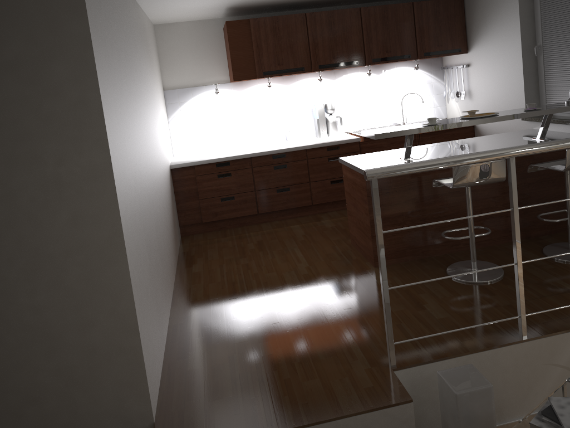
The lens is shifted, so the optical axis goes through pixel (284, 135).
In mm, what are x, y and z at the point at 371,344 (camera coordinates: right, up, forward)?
(489, -1182, 2770)

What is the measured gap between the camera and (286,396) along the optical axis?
2402 mm

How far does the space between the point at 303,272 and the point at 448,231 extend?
1170 millimetres

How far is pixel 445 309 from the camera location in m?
3.05

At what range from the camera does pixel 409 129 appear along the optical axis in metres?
3.60

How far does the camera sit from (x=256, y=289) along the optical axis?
3691 millimetres

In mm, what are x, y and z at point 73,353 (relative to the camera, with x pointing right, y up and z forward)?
(-971, -997, 2235)

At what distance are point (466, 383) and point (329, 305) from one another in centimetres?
115

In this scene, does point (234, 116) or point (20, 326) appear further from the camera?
point (234, 116)

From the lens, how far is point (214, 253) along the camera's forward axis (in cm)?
462

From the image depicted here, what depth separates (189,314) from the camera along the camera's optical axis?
11.2 feet

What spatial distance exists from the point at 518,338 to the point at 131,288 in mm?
2058

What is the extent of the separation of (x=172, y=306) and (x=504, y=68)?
390 cm

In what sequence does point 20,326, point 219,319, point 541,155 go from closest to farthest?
point 20,326
point 219,319
point 541,155

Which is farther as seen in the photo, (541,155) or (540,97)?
(540,97)

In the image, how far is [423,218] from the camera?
3.86 meters

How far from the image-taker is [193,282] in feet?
13.0

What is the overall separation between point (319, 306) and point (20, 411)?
5.91 ft

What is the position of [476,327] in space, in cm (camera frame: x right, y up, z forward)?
(110, -110, 280)

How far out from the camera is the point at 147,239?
9.52 feet

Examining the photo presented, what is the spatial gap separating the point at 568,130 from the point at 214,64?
3.72 m

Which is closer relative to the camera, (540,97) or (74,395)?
(74,395)

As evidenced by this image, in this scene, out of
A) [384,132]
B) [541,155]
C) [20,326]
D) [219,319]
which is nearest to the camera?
[20,326]
